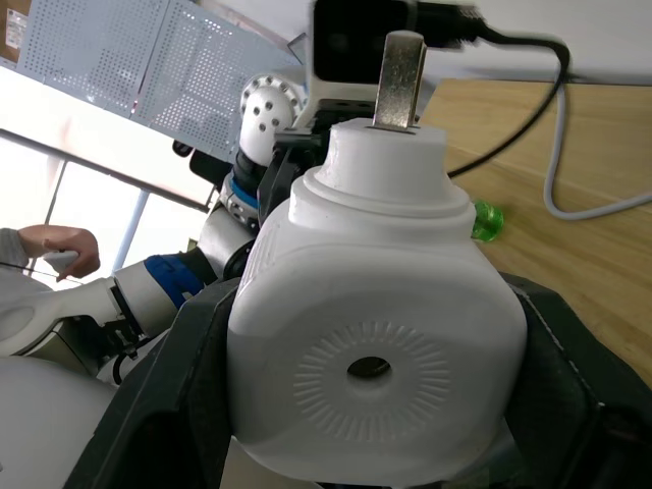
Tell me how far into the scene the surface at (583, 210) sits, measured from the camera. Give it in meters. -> 0.363 m
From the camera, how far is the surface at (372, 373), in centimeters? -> 7.9 cm
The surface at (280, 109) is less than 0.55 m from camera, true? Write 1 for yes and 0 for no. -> 1
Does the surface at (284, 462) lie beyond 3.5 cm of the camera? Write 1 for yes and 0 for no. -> 1
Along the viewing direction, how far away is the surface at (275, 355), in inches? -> 2.8 in
